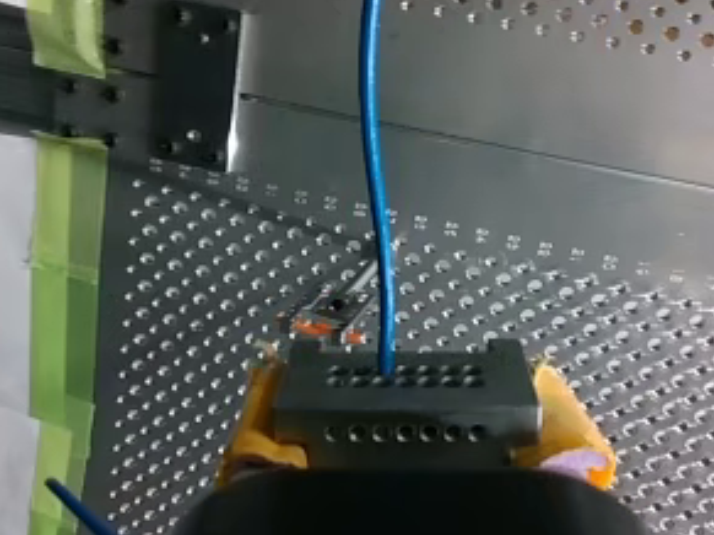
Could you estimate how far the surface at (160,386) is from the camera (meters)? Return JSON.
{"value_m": 0.540}
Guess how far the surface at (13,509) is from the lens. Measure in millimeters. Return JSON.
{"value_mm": 599}
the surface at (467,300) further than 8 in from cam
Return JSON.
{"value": true}
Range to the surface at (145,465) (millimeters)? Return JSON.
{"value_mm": 560}
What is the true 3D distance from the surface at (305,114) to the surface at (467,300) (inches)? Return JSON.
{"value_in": 6.2}
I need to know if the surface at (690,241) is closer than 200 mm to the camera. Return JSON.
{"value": false}
